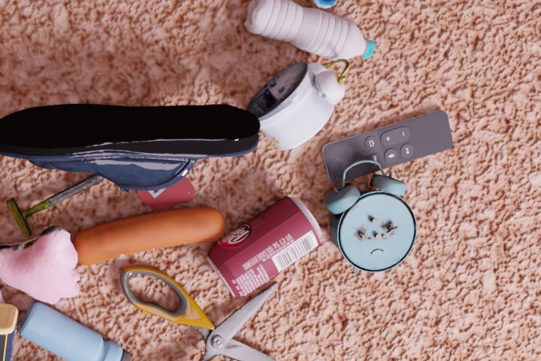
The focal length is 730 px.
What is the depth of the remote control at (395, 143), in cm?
80.8
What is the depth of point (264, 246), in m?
0.75
